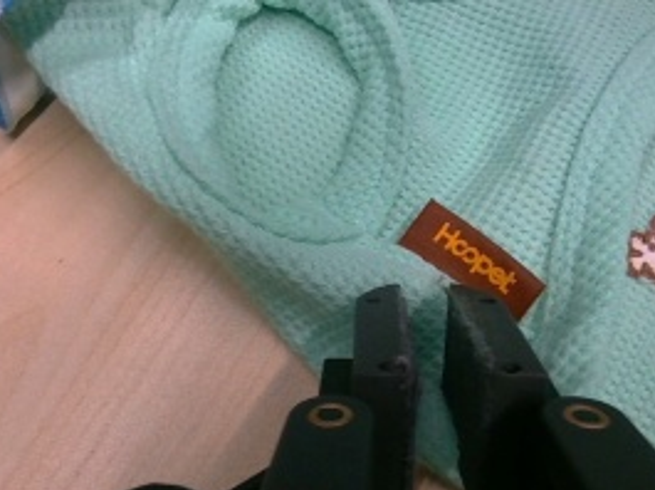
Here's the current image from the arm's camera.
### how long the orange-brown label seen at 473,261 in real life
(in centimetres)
I'd say 2.6 centimetres.

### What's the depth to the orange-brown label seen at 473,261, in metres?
0.096 metres, roughly.

